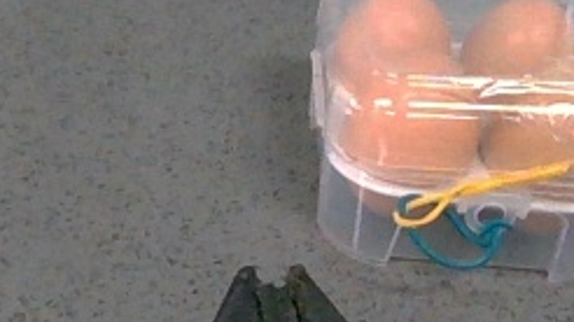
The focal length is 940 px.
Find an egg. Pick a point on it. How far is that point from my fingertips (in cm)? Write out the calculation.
Where the fingertips would meet: pixel (255, 302), depth ≈ 10.2 cm
Egg: pixel (395, 26), depth ≈ 31.5 cm
Ahead = object depth - fingertip depth = 31.5 - 10.2 = 21.3 cm
Right of the fingertips ≈ 6.6 cm
Down from the fingertips ≈ -4.8 cm
Straight-line distance = √(ahead² + right² + down²) = √(21.3² + 6.6² + (-4.8)²) = 22.8 cm
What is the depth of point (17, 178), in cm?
32.8
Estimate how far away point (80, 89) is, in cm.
37.9
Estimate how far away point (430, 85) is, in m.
0.279
